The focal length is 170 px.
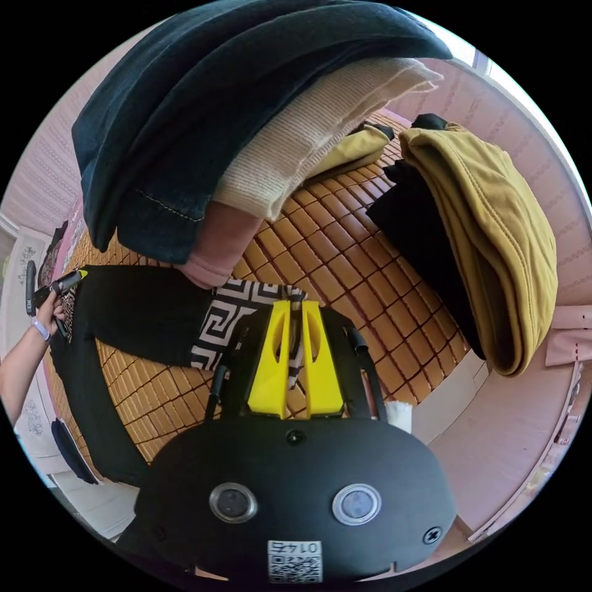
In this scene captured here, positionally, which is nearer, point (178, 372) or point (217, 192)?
point (217, 192)

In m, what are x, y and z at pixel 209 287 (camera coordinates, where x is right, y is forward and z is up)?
(-0.088, 0.163, 0.015)

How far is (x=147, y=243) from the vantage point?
103 millimetres

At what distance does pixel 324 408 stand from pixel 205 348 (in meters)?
0.17

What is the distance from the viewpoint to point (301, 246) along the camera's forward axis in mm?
195

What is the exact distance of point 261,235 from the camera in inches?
7.94

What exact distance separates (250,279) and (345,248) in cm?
11.6

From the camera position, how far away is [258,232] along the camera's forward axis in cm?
20.2

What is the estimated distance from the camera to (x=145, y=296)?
0.20 m

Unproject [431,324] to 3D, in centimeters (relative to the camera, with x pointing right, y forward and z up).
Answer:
(16.0, 16.6, -2.7)

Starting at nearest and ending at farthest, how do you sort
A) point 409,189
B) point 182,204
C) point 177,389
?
1. point 182,204
2. point 409,189
3. point 177,389

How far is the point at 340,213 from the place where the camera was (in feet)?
0.65

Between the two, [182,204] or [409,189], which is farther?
[409,189]

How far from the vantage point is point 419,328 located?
16.8 centimetres

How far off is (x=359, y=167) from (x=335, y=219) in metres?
0.12

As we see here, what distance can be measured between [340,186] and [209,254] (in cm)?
19.5

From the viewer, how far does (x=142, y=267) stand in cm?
21.0
